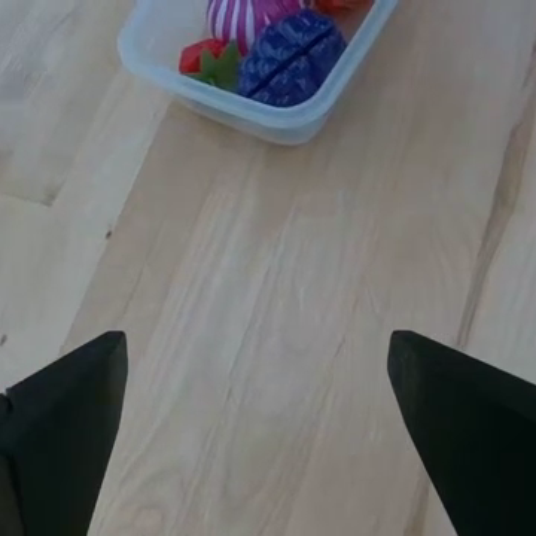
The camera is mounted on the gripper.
> What's the range from the camera to the pink ball? Use cm. A rough figure will do.
25
> What is the vertical displacement of the pink ball from the gripper axis in the tool frame? Use cm. A rough figure will do.
up 9
